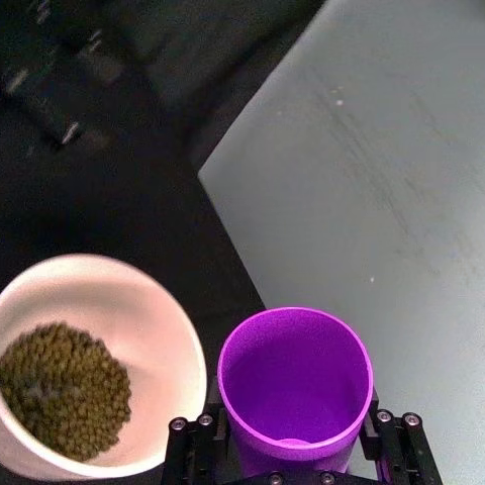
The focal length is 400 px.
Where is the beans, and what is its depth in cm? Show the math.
Position in the image: (62, 389)
Opposite edges: (21, 336), (114, 442)
Apparent size = sqrt((114 - 21)^2 + (442 - 336)^2) = 141 px
True size ≈ 9.2 cm
Distance = focal length * true size / apparent size = 400 * 9.2 / 141 = 26.1 cm
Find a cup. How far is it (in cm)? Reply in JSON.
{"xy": [294, 379], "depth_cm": 16.7}
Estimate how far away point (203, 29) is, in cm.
78.0
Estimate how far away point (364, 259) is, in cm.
73.3
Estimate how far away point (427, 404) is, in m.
0.661
